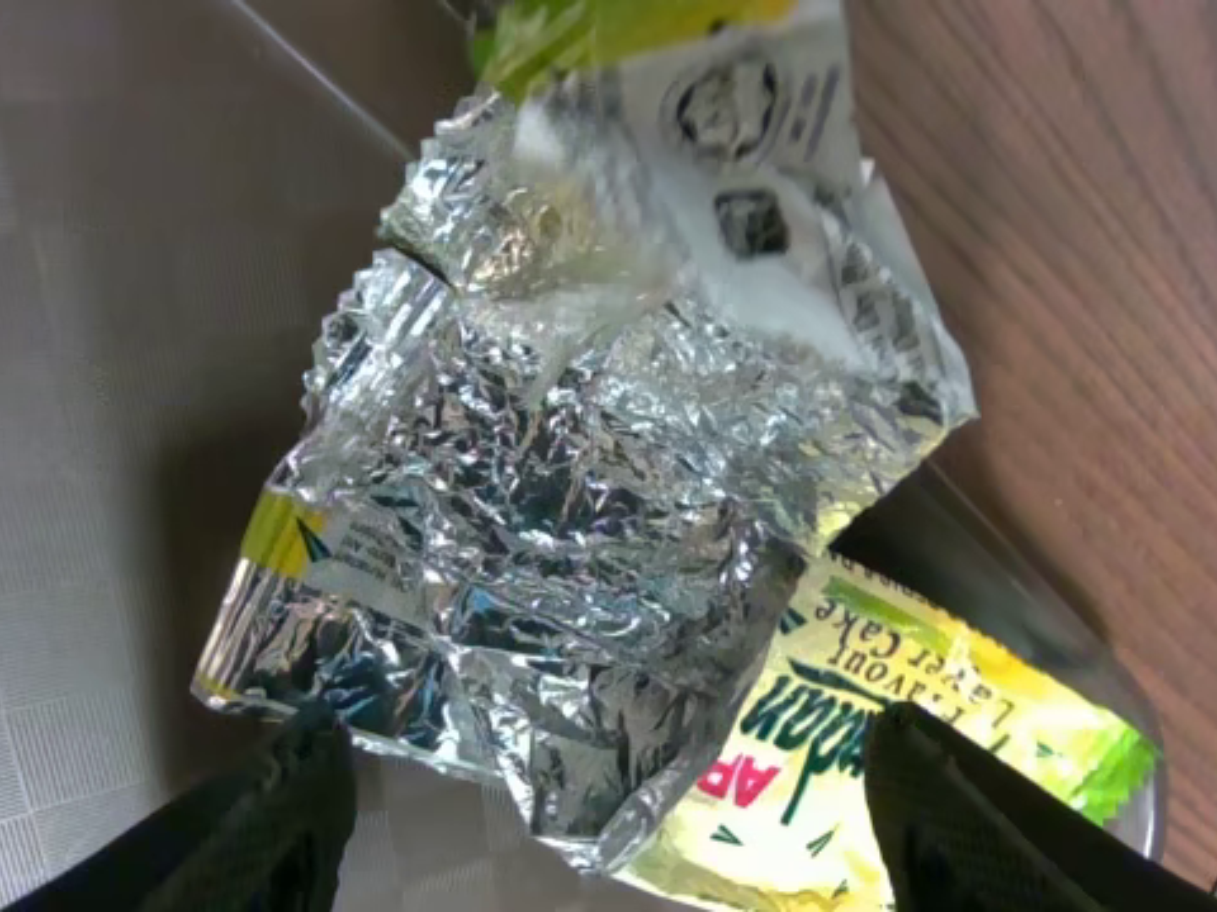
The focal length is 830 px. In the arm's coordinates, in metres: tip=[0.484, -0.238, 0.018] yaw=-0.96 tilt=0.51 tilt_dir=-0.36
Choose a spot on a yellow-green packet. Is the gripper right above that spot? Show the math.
Yellow-green packet: at (761, 844)
Going straight down, the gripper lands at: (592, 748)
Error right in the picture: about 0.027 m
Error up in the picture: about -0.021 m
Picture right, in the arm's axes = (cos(yaw), sin(yaw)) = (cos(-0.96), sin(-0.96)) = (0.574, -0.819)
Picture up, in the arm's axes = (-sin(yaw), cos(yaw)) = (0.819, 0.574)
Move = error right * picture right + error up * picture up = 0.027 * (0.574, -0.819) + (-0.021) * (0.819, 0.574) = (-0.002, -0.034) m
New position = tip + move = (0.484, -0.238) + (-0.002, -0.034) = (0.482, -0.272) m
Length of the move = sqrt((-0.002)^2 + (-0.034)^2) = 0.034 m
Lined up (within 0.02 m)? 0.034 >= 0.02, so no
